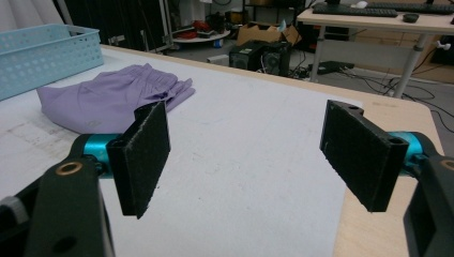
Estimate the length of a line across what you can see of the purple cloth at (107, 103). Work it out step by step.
True size ≈ 24.4 cm
Edge pixels: (50, 117), (190, 83)
Apparent size = √((190 − 50)² + (117 − 83)²) = 144 px
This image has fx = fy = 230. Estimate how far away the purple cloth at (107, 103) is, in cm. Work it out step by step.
Depth = focal length × true size / apparent size = 230 × 24.4 / 144 = 39.0 cm
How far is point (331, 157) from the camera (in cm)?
10.7
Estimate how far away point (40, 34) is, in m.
0.632
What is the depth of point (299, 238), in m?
0.216
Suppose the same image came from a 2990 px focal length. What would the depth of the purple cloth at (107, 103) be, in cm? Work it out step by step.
Depth = focal length × true size / apparent size = 2990 × 24.4 / 144 = 506.6 cm
